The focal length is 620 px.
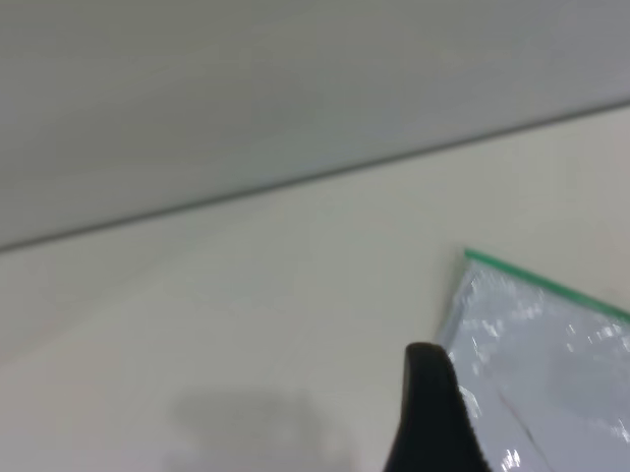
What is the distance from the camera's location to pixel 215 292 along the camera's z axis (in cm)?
64.8

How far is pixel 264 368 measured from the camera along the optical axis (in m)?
0.63

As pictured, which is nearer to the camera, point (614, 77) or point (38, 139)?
point (38, 139)

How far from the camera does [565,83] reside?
2.181 feet

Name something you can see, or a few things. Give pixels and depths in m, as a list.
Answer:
- bag [560, 371]: 0.636 m

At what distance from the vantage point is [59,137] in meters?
0.51

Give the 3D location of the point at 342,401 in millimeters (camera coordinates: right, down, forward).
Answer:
(27, 165, 619)

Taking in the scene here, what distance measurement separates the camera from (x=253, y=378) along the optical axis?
62.2 centimetres

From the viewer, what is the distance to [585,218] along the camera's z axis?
2.269 feet

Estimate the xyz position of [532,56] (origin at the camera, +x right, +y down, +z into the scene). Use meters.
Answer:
(0.206, -0.170, 0.594)

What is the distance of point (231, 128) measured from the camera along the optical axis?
0.57 metres

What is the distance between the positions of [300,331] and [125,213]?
223 mm

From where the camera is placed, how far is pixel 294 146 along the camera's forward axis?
2.069 feet

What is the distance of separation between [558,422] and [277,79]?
0.43 meters

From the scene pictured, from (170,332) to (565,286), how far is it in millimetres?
415

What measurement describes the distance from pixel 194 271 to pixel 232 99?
0.21m
